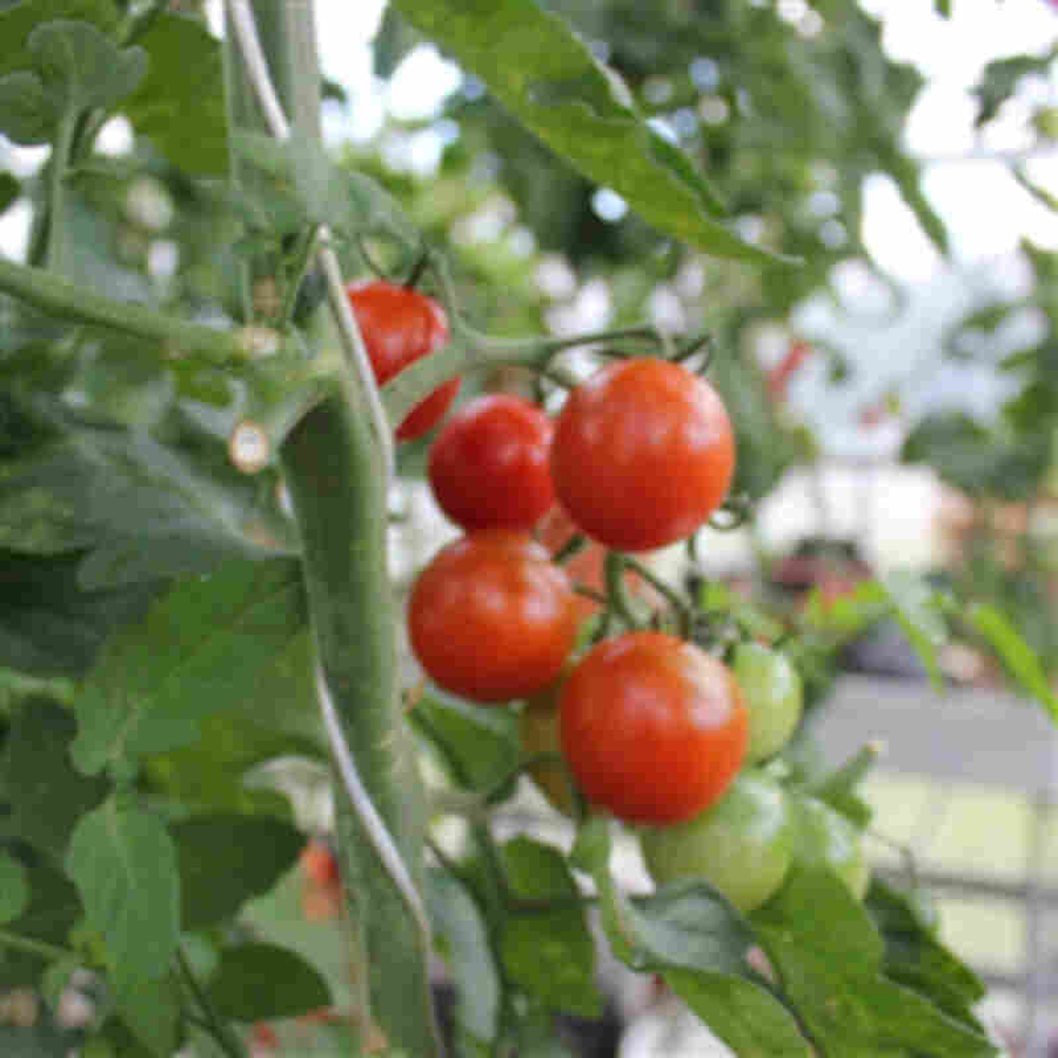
Seen from the camera, the ripe red tomato located at (x=652, y=728) lies at a depth of 12.5 in.
The cluster of tomatoes located at (x=530, y=601) has a depth from the camera of 13.1 in.
The green stem located at (x=58, y=193) has a depth from the camera of 11.5 in.
